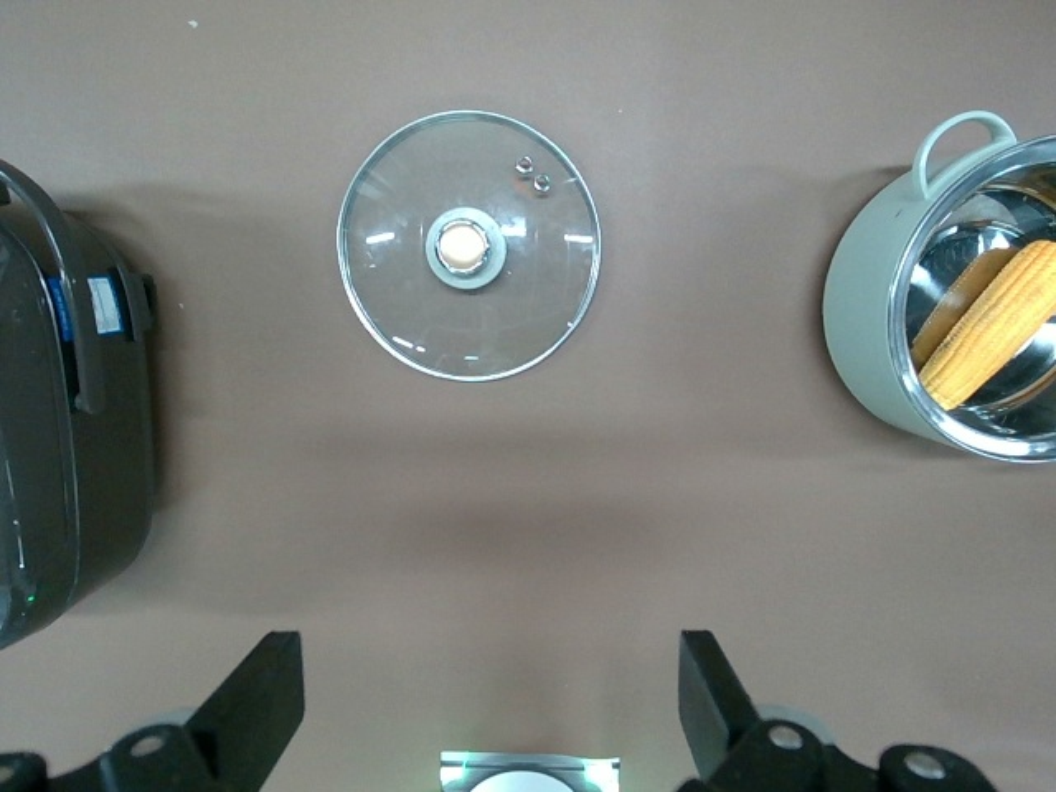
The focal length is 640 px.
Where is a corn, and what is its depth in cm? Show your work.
Pixel: (1013, 306)
Edge pixels: (974, 302), (1022, 348)
Apparent span = sqrt((1022 - 974)^2 + (348 - 302)^2) = 66 px
True span ≈ 5.2 cm
Depth = focal length * true span / apparent span = 640 * 5.2 / 66 = 50.4 cm
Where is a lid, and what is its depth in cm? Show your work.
Pixel: (471, 235)
Edge pixels: (375, 150), (563, 338)
Apparent span = sqrt((563 - 375)^2 + (338 - 150)^2) = 266 px
True span ≈ 23.7 cm
Depth = focal length * true span / apparent span = 640 * 23.7 / 266 = 57.0 cm
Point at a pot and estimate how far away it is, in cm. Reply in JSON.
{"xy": [929, 223], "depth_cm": 45.2}
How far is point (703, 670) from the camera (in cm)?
12.8
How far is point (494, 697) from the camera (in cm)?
66.6
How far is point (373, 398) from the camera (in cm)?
61.0
